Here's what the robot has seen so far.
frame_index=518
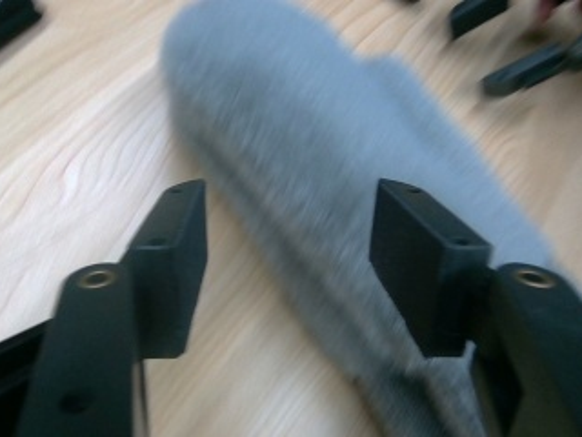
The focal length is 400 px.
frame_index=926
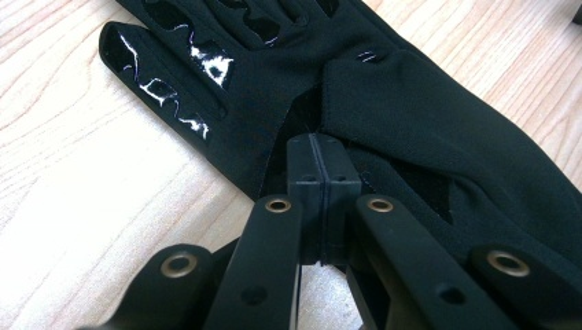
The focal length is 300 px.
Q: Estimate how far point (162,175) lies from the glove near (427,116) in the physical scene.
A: approx. 0.103 m
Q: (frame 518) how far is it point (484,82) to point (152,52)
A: approx. 0.194 m
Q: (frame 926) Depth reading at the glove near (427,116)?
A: approx. 0.117 m
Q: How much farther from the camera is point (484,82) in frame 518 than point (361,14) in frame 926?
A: 0.111 m
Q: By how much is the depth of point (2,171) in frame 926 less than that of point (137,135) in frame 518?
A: 0.093 m
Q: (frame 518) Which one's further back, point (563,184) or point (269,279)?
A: point (563,184)
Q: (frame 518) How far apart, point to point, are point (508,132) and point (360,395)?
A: approx. 0.192 m
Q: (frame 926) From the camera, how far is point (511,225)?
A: approx. 0.101 m
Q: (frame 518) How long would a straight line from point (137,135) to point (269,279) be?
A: approx. 0.096 m
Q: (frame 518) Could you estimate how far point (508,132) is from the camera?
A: approx. 0.262 m
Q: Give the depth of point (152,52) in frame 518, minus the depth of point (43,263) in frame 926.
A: 0.119 m
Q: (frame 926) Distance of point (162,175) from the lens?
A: approx. 0.106 m
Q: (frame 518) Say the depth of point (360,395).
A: approx. 0.174 m
